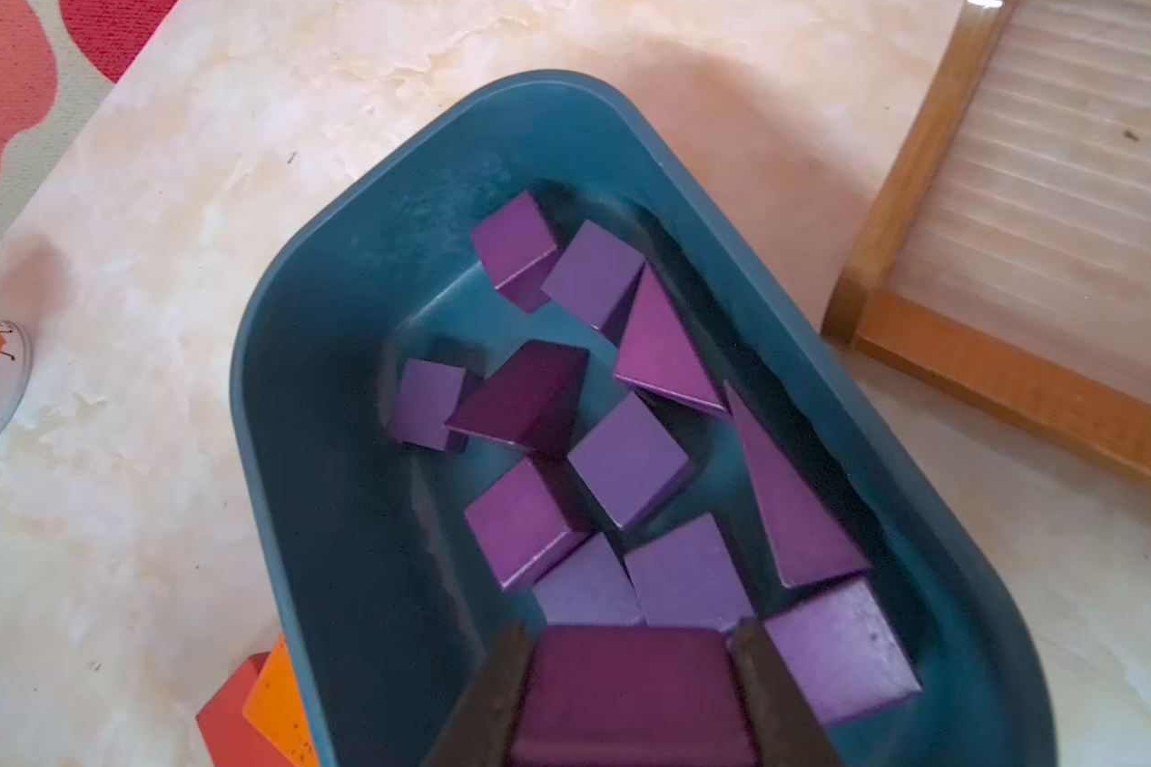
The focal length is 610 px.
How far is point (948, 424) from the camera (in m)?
0.200
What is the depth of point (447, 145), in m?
0.220
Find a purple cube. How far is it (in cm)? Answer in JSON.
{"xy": [834, 640], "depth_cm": 16.6}
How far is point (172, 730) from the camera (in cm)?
24.5
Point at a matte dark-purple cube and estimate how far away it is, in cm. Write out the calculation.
Position in the image: (629, 458)
Edges: (595, 425), (665, 502)
Apparent size = √((665 − 595)² + (502 − 425)²) = 104 px
Physical size ≈ 3.2 cm
Depth = focal length × physical size / apparent size = 610 × 3.2 / 104 = 18.8 cm
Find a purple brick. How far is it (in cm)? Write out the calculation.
Position in the image: (689, 587)
Edges: (640, 606), (733, 565)
Apparent size = √((733 − 640)² + (606 − 565)²) = 102 px
Physical size ≈ 3.1 cm
Depth = focal length × physical size / apparent size = 610 × 3.1 / 102 = 18.5 cm
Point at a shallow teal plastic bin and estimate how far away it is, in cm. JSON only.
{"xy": [375, 292], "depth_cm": 24.8}
